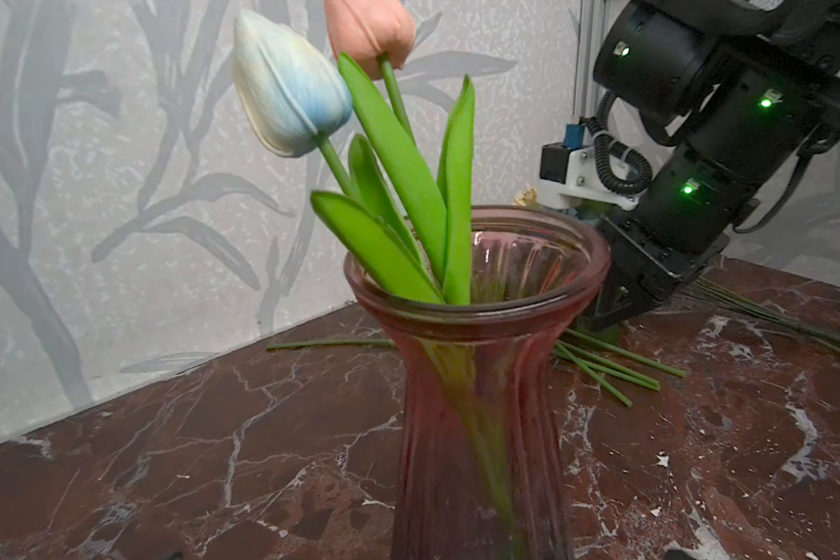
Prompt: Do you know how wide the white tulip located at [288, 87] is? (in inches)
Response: 1.2

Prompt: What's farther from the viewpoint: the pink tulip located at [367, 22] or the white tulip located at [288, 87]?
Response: pink tulip

